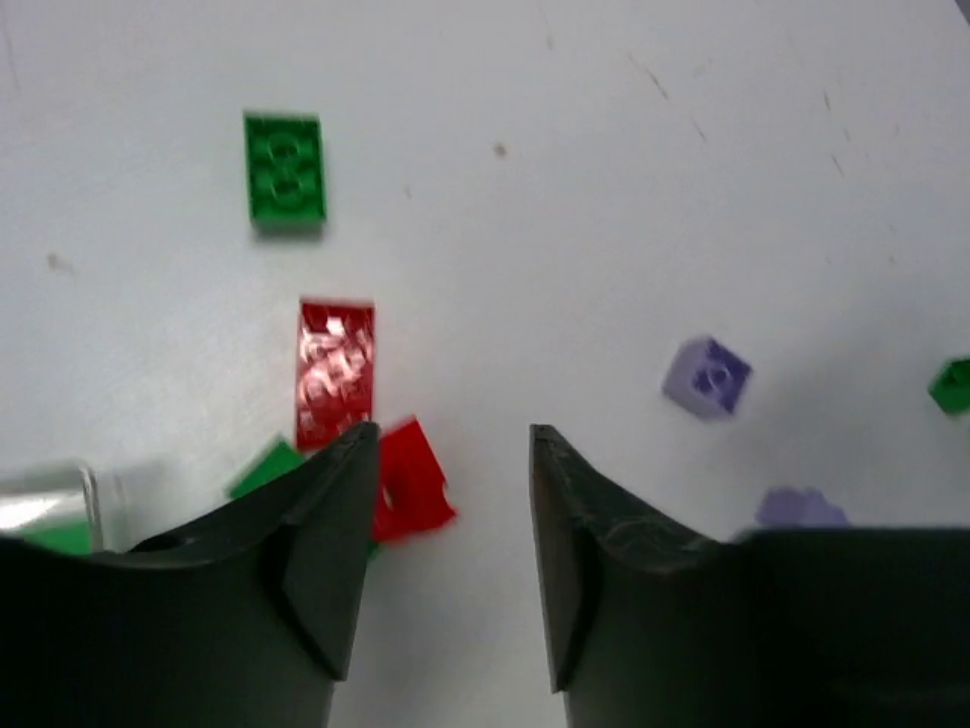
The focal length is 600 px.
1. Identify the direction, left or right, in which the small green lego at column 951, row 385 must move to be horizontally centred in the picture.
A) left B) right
A)
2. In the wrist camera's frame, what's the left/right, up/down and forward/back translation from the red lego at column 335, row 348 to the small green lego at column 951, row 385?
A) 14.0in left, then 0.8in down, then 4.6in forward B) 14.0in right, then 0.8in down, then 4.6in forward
B)
